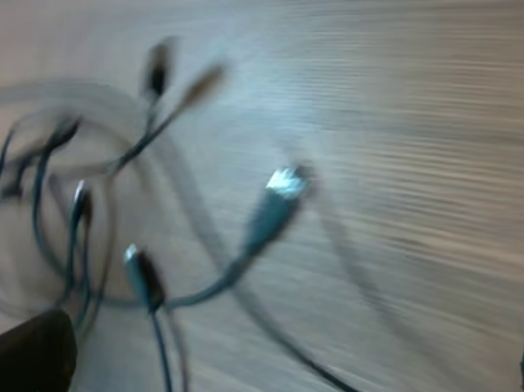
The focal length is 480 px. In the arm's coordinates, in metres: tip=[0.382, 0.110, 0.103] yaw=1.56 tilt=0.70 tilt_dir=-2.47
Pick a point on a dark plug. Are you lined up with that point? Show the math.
Dark plug: at (141, 269)
Spot straight below the gripper: (437, 270)
Offset right in the image ≈ -0.174 m
Offset up in the image ≈ -0.012 m
Image right, in the arm's axes = (cos(yaw), sin(yaw)) = (cos(1.56), sin(1.56)) = (0.011, 1.000)
Image up, in the arm's axes = (-sin(yaw), cos(yaw)) = (-1.000, 0.011)
Move = offset right × image right + offset up × image up = -0.174 × (0.011, 1.000) + (-0.012) × (-1.000, 0.011) = (0.010, -0.174) m
New position = tip + move = (0.382, 0.110) + (0.010, -0.174) = (0.392, -0.064) m
Length of the move = √(0.010² + (-0.174)²) = 0.174 m
Lined up (within 0.02 m)? 0.174 ≥ 0.02, so no
